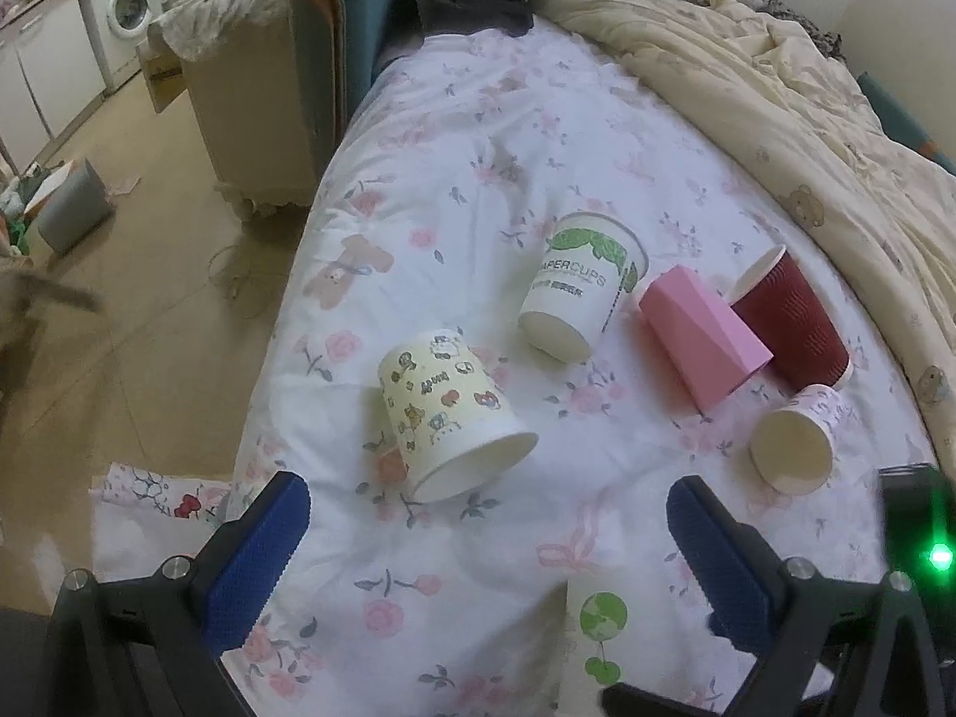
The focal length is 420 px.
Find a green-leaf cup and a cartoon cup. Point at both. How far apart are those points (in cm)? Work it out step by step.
Green-leaf cup: at (577, 287), depth ≈ 23.9 cm
Cartoon cup: at (447, 413), depth ≈ 18.2 cm
Offset in the image plane ≈ 9.5 cm
Depth offset = 23.9 - 18.2 = 5.7 cm
Distance = √(offset in the image plane² + depth offset²) = √(9.5² + 5.7²) = 11.1 cm
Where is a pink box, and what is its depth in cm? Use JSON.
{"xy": [703, 335], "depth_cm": 25.2}
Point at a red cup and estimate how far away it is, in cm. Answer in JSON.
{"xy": [792, 322], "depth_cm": 27.0}
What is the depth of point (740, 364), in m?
0.233
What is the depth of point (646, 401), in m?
0.273
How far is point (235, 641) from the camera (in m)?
0.060
